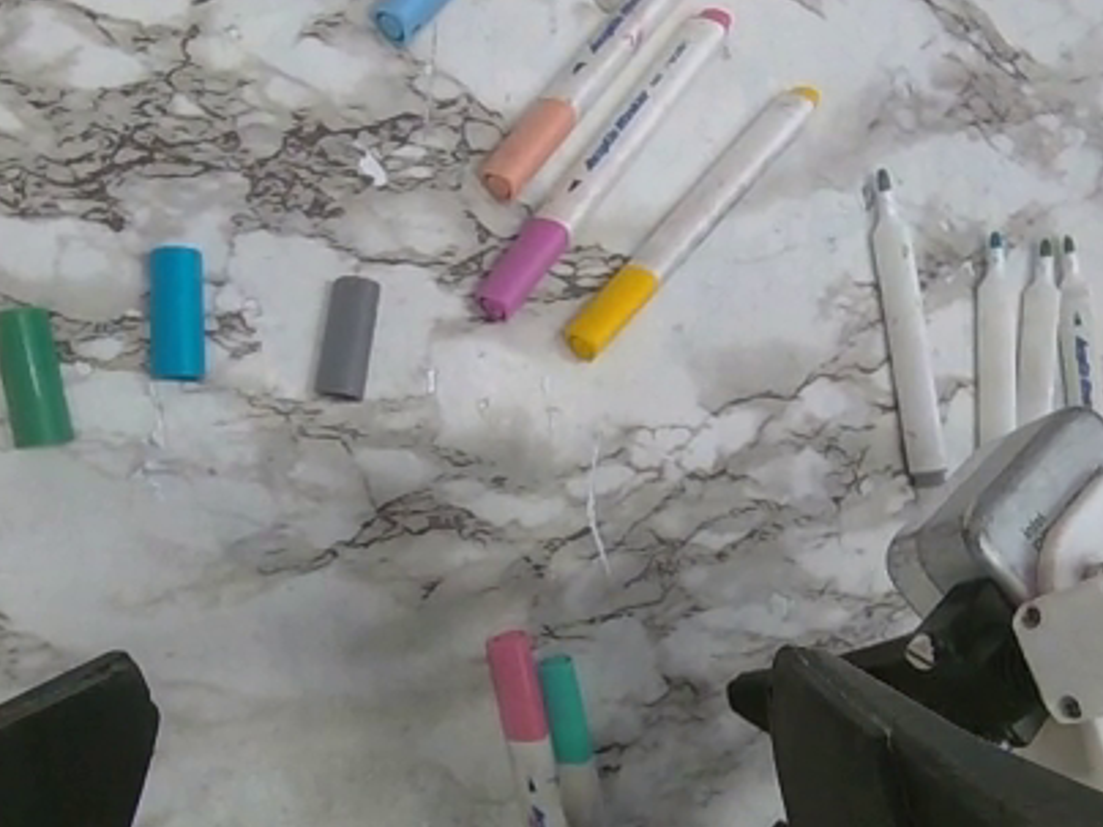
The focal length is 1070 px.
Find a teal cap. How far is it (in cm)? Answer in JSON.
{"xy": [569, 730], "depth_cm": 31.2}
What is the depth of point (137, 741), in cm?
14.5
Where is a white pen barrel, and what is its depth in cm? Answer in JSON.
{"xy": [733, 173], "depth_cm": 32.7}
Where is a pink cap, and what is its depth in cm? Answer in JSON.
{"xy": [509, 650], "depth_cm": 30.3}
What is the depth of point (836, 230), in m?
0.364
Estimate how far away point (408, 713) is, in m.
0.295
